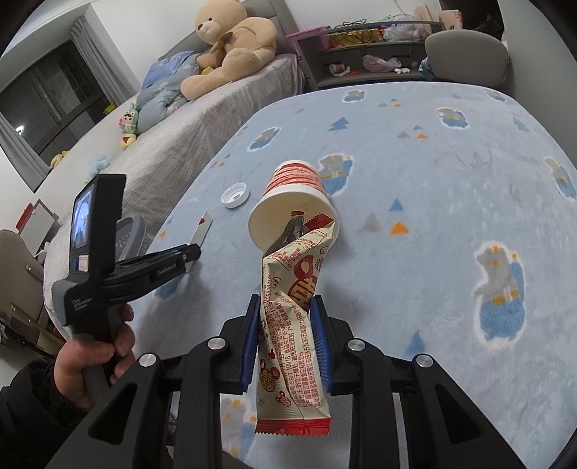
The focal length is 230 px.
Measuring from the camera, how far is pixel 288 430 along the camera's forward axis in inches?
2.86

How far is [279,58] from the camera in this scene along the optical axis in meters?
1.170

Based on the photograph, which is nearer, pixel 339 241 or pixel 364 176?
pixel 339 241

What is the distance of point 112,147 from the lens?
147.9 cm

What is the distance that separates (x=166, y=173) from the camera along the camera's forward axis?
1.978ft

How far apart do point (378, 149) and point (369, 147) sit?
14 millimetres

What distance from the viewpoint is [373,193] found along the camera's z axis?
0.735 ft

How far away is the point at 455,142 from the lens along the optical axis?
0.748ft

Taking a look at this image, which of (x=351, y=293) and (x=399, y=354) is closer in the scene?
(x=399, y=354)

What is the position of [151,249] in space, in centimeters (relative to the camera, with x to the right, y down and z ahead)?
(-22.4, 2.2, 32.5)

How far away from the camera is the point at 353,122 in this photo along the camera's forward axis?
0.338m

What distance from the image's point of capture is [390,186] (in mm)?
222

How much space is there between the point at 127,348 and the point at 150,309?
107mm

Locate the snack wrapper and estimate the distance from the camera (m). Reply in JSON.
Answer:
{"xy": [295, 318], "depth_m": 0.100}

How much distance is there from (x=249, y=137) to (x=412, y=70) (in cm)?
109.3

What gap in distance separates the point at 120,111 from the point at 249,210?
7.392ft

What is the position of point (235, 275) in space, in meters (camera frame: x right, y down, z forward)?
(-0.053, 0.041, 0.223)

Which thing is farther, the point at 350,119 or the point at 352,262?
the point at 350,119
